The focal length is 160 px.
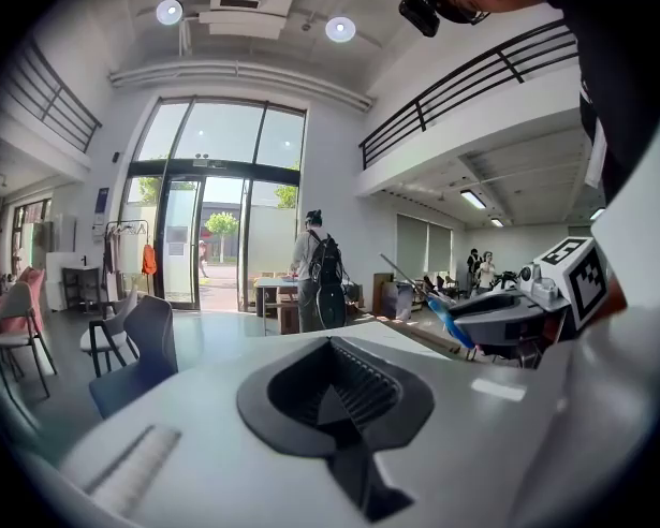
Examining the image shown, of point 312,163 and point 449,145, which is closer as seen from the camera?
point 449,145

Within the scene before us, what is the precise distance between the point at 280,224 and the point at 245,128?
2.066 meters

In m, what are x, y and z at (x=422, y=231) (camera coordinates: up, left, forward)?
(0.916, -2.604, 4.152)

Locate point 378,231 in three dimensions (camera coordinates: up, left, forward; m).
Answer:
(0.720, -1.062, 3.433)

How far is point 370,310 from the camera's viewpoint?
11.527ft

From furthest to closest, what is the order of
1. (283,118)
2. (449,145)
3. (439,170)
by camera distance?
(283,118), (439,170), (449,145)

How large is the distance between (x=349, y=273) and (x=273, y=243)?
5.132ft

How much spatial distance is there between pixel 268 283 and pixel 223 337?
92.7 centimetres

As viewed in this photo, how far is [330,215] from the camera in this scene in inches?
115.88

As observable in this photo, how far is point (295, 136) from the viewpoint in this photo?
2.764 m

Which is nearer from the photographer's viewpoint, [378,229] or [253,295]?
[253,295]

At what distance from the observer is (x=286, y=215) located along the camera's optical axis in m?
2.875

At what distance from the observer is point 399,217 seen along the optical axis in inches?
147.11

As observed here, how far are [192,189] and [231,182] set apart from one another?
2.240 ft

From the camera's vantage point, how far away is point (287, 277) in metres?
2.452

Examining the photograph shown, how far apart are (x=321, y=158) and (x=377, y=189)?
1.236 meters

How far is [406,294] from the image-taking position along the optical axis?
10.926 feet

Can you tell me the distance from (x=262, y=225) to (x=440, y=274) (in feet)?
17.730

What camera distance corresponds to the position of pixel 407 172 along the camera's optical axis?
2075mm

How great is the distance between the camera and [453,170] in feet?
6.833

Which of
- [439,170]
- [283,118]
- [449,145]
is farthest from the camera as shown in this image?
[283,118]

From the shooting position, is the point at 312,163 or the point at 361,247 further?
the point at 361,247

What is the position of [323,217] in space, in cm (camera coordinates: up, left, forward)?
(86.0, 12.0, 290.1)
